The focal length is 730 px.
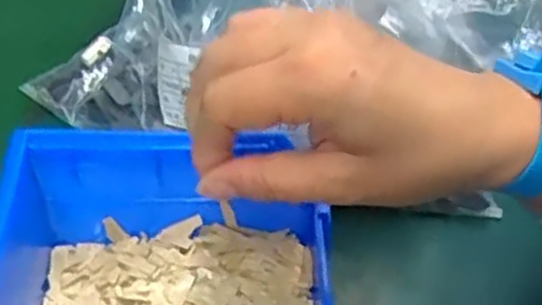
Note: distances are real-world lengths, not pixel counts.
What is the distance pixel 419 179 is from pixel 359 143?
1.05 inches

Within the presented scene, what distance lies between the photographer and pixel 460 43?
0.406 metres

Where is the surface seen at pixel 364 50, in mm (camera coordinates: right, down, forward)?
(32, -35, 252)

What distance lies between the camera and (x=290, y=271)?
0.354 metres

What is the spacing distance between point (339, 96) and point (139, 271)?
0.157m

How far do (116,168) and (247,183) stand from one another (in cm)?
9.7

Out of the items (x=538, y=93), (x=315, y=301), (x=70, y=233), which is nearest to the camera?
(x=538, y=93)

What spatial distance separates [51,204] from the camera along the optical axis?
35.5 cm

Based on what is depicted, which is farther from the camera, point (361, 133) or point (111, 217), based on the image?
point (111, 217)

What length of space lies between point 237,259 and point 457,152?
139 millimetres

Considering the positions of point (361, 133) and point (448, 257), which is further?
point (448, 257)

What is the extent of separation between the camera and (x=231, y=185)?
0.275m

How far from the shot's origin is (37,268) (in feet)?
1.175

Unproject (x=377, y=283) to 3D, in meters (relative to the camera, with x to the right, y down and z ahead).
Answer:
(0.054, 0.067, 0.367)

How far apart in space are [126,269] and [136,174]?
0.046m

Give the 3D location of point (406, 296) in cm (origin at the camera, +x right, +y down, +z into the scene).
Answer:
(6.8, 7.3, 36.2)

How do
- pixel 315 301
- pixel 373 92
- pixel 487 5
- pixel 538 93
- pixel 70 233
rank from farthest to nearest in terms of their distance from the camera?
pixel 487 5, pixel 70 233, pixel 315 301, pixel 538 93, pixel 373 92

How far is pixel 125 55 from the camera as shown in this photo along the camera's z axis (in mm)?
453

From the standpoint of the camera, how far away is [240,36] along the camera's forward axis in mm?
270

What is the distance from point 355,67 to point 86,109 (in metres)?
0.250

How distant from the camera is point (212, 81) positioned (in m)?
0.263

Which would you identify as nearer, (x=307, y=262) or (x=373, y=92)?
(x=373, y=92)

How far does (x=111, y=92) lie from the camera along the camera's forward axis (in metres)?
0.447
